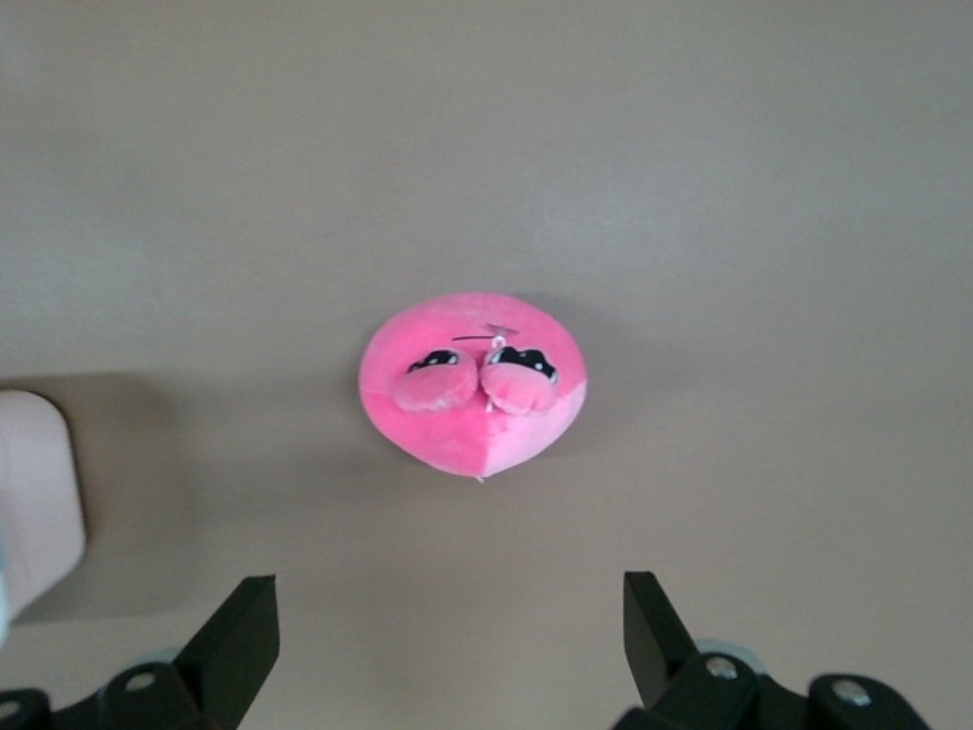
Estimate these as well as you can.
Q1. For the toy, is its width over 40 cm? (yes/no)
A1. No

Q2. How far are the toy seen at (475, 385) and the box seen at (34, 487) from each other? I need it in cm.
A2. Roughly 42.5 cm

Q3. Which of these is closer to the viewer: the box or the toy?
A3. The toy

